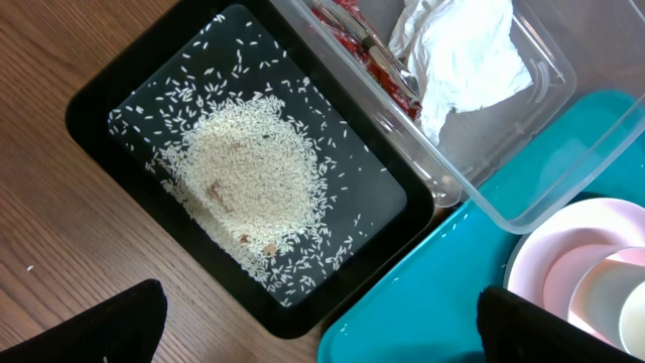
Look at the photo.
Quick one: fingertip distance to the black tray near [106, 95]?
0.280 metres
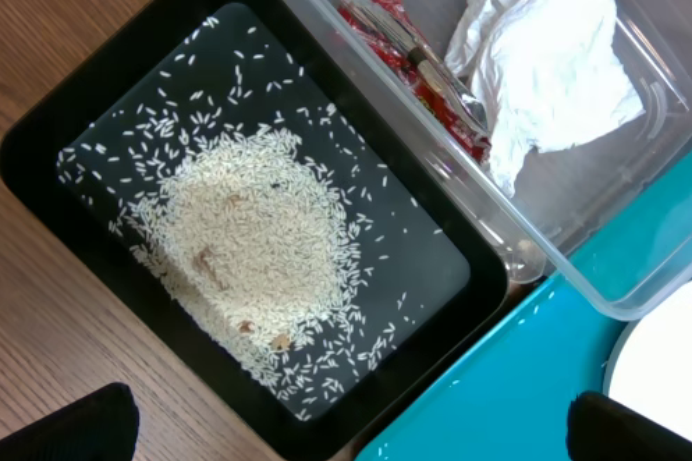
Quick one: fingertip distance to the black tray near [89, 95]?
0.271 metres
